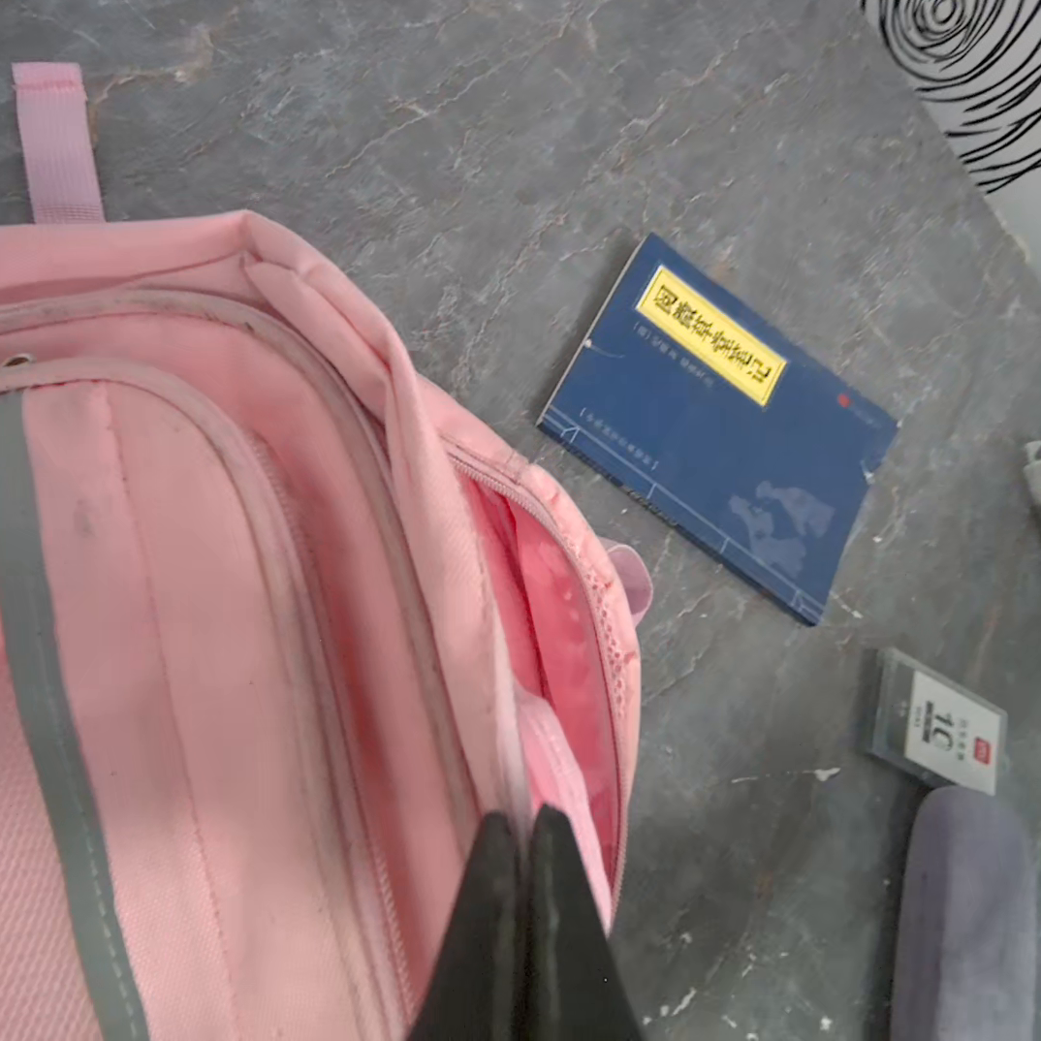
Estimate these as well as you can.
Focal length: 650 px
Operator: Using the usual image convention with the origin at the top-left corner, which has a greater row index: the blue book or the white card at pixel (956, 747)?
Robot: The white card
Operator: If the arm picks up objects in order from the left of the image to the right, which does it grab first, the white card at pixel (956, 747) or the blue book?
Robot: The blue book
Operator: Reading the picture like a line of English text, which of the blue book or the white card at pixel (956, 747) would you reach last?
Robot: The white card
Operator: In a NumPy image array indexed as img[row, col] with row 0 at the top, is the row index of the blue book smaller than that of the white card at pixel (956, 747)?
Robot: Yes
